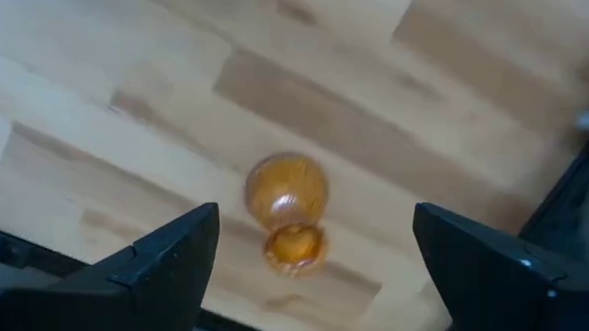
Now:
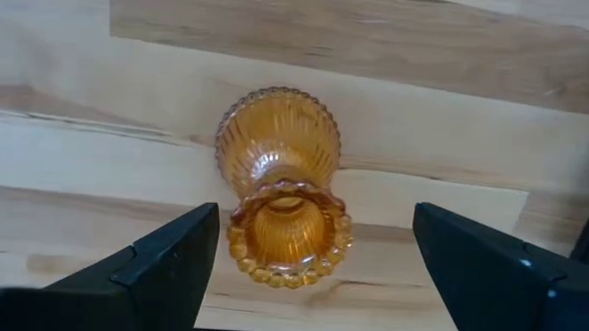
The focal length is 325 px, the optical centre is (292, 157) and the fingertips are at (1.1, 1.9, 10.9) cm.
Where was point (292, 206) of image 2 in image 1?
[296, 232]
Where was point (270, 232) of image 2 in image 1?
[285, 242]
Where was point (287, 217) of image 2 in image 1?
[293, 237]
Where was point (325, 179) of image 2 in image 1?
[314, 221]
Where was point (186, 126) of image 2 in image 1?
[234, 159]
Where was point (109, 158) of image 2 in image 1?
[174, 162]
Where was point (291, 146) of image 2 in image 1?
[302, 196]
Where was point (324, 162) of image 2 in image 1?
[317, 210]
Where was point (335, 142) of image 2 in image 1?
[325, 199]
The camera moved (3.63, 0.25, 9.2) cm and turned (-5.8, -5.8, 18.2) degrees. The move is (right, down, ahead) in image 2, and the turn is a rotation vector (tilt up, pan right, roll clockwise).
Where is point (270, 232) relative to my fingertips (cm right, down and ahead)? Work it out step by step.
Same point in image 1: (285, 242)
Lens distortion: small
Corrected for the turn = (285, 242) rotated by (5.8, 5.8, -18.2) degrees = (339, 201)
Shift in x = 339 - 270 = 69 px
Pixels from centre = 339 - 292 = 47 px
Depth = (focal length * move right - pixels from centre * move ahead) / shift = (325 * 3.63 - 47 * 9.2) / 69 = (1179.75 - 432.4) / 69 = 747.35 / 69 = 10.8 cm
Right of the camera = (x - centre x) * depth / focal length = (270 - 292) * 10.8 / 325 = -0.7 cm
Down from the camera = (y - centre y) * depth / focal length = (232 - 157) * 10.8 / 325 = 2.5 cm
From the fingertips = (right, down, depth) - fingertips = (-0.7, 2.5, 10.8) - (1.1, 1.9, 10.9) = (-1.8, 0.6, -0.1) cm
Would closing now pinch that exact spot? yes
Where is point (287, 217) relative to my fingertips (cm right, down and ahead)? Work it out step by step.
Same point in image 1: (293, 237)
Lens distortion: small
Corrected for the turn = (293, 237) rotated by (5.8, 5.8, -18.2) degrees = (345, 195)
Shift in x = 345 - 287 = 58 px
Pixels from centre = 345 - 292 = 53 px
Depth = (focal length * move right - pixels from centre * move ahead) / shift = (325 * 3.63 - 53 * 9.2) / 58 = (1179.75 - 487.6) / 58 = 692.15 / 58 = 11.9 cm
Right of the camera = (x - centre x) * depth / focal length = (287 - 292) * 11.9 / 325 = -0.2 cm
Down from the camera = (y - centre y) * depth / focal length = (217 - 157) * 11.9 / 325 = 2.2 cm
From the fingertips = (right, down, depth) - fingertips = (-0.2, 2.2, 11.9) - (1.1, 1.9, 10.9) = (-1.3, 0.3, 1.0) cm
Would closing now pinch that exact spot? maybe
